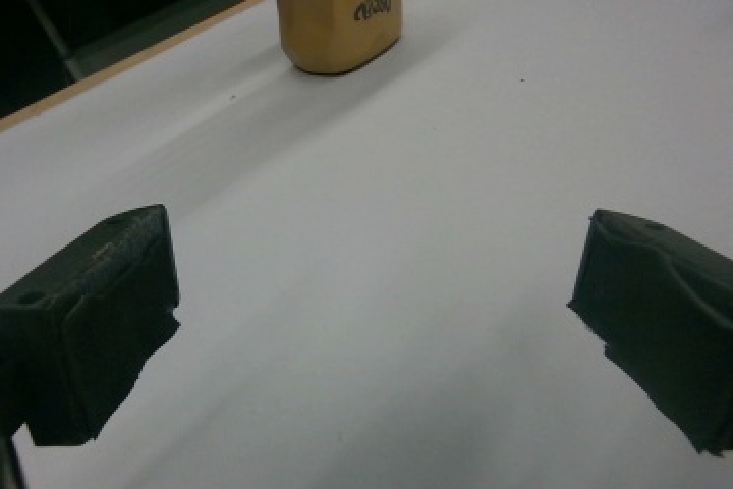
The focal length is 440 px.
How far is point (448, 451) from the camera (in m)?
0.119
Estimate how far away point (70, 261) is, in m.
0.072
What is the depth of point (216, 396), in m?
0.144
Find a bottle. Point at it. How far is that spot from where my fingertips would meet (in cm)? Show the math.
Where the fingertips would meet: at (383, 252), depth ~ 11.2 cm
Bottle: at (339, 33), depth ~ 26.5 cm
Ahead = object depth - fingertip depth = 26.5 - 11.2 = 15.3 cm
Right of the fingertips ~ -1.3 cm
Down from the fingertips ~ -12.9 cm
Straight-line distance = sqrt(ahead**2 + right**2 + down**2) = sqrt(15.3**2 + (-1.3)**2 + (-12.9)**2) = 20.1 cm
